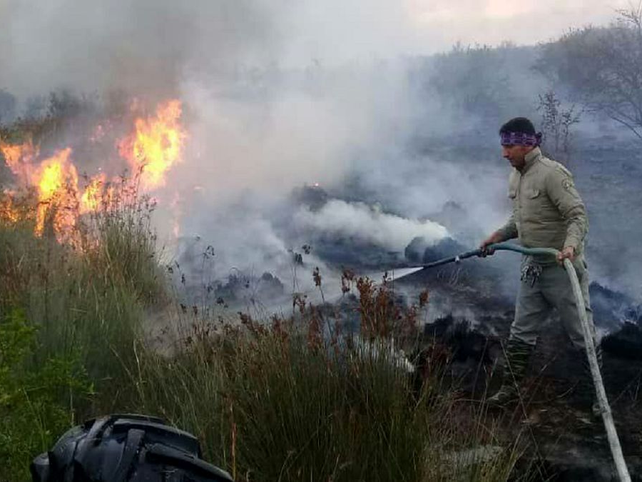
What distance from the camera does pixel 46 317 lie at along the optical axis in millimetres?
3996

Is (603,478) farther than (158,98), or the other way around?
(158,98)

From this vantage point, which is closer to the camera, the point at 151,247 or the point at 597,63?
the point at 151,247

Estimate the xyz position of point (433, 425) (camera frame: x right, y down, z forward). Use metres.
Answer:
(0.51, 0.84, 3.05)

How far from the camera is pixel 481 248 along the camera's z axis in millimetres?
4883

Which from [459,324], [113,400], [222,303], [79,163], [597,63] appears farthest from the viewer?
[597,63]

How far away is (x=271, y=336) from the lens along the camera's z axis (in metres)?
3.11

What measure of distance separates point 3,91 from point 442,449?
53.3 feet

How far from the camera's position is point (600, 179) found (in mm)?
10728

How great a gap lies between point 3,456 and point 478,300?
209 inches

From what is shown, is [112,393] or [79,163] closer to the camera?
[112,393]

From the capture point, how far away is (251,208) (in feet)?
34.4

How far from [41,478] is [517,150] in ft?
13.8

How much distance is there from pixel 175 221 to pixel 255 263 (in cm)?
197

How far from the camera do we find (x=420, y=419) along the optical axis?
2.81 m

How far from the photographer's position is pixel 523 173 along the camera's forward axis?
5042mm

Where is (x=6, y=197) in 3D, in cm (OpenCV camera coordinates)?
(-380, -53, 785)

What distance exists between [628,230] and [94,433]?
8575 millimetres

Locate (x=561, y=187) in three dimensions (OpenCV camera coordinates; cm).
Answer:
(168, -37, 474)

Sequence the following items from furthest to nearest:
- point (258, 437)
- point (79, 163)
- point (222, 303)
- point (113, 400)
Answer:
point (79, 163) > point (222, 303) > point (113, 400) > point (258, 437)

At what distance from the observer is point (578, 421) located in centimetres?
442

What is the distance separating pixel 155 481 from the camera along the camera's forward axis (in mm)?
1333

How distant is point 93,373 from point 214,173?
7909 millimetres
